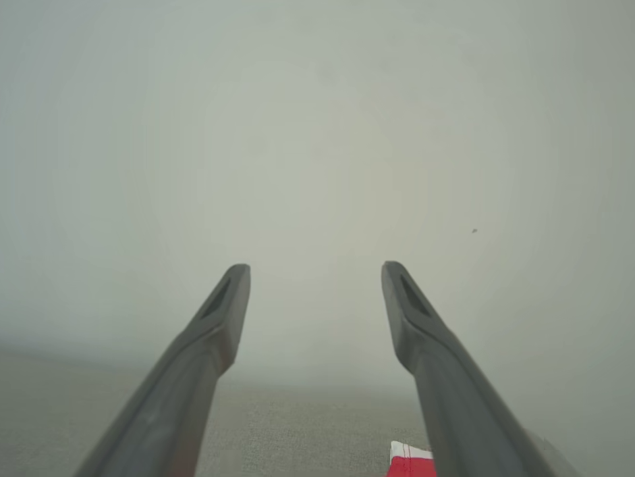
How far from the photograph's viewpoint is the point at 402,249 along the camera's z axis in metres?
0.473

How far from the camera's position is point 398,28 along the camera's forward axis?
1.370ft

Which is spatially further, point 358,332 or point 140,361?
point 140,361

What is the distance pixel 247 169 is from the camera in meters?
0.479

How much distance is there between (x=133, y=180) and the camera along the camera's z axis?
0.505m

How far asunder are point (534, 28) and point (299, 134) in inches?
12.24

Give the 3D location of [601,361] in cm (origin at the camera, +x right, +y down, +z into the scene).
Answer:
(43.5, 18.6, 46.5)

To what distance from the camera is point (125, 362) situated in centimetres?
57.8

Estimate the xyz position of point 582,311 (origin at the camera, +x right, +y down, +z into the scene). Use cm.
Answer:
(38.8, 10.6, 45.5)

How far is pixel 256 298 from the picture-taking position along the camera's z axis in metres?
0.518

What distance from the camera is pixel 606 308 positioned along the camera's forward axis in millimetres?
450

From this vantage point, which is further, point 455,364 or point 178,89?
point 178,89

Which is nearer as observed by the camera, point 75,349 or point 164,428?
point 164,428

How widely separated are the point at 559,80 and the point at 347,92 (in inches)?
10.28

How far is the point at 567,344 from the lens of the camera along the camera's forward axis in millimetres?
467

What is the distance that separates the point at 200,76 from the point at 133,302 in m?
0.366

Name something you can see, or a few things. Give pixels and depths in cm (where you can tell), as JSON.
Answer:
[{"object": "pale wall", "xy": [328, 130], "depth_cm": 45.4}, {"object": "red garment", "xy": [409, 469]}]

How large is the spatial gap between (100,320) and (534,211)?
703mm
